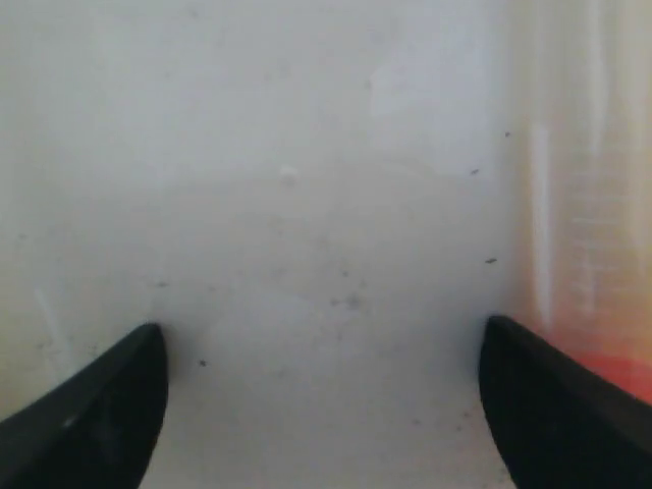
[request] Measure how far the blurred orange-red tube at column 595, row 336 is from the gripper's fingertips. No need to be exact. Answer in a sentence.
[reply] From the end effector fingertips to the blurred orange-red tube at column 595, row 336 it is 0.06 m.
